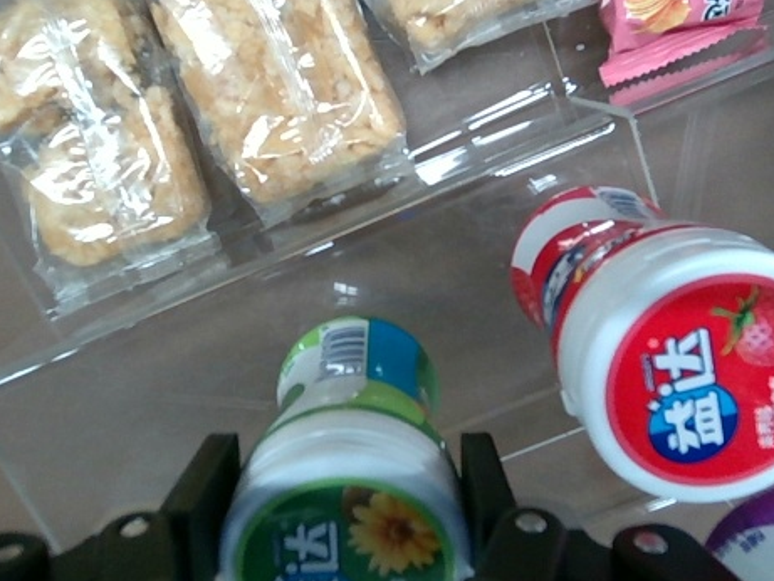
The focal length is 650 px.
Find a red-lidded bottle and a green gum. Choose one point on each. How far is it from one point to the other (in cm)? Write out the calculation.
Red-lidded bottle: at (706, 361), depth ≈ 12.5 cm
Green gum: at (346, 538), depth ≈ 13.0 cm
Gap across the image ≈ 7.9 cm
Depth gap = 13.0 − 12.5 = 0.5 cm
Distance = √(gap across the image² + depth gap²) = √(7.9² + 0.5²) = 7.9 cm
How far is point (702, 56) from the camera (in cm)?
22.5
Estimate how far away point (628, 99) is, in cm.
22.7
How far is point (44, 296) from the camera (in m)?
0.297
